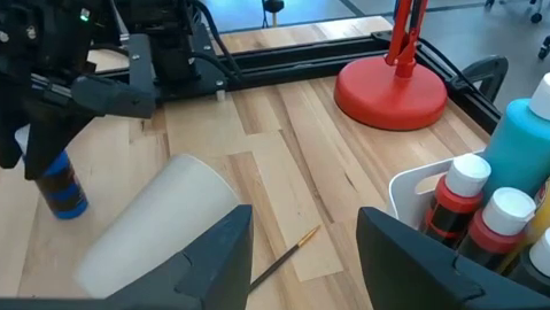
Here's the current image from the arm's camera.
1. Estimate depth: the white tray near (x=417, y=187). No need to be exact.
Roughly 32 centimeters from the viewpoint.
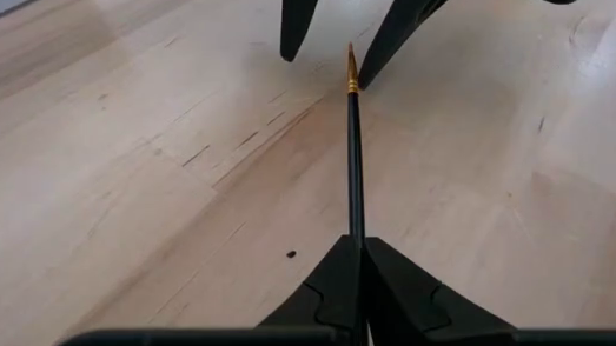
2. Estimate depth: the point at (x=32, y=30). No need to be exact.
Roughly 21 centimeters from the viewpoint.
